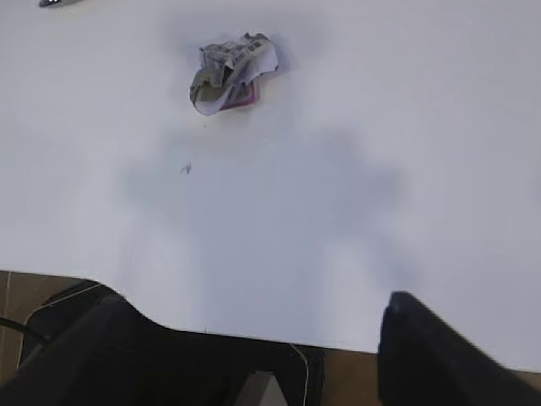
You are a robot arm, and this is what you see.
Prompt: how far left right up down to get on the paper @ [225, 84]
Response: Left 1.1 cm; up 0.9 cm

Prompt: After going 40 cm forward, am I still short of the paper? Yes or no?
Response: No

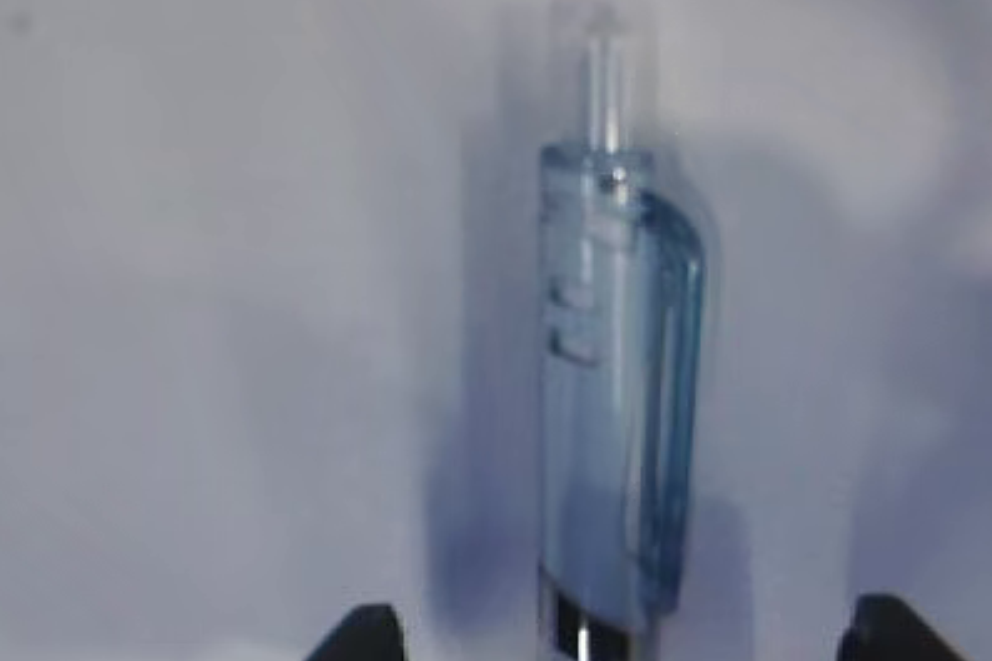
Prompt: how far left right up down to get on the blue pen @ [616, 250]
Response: Right 0.1 cm; up 3.6 cm

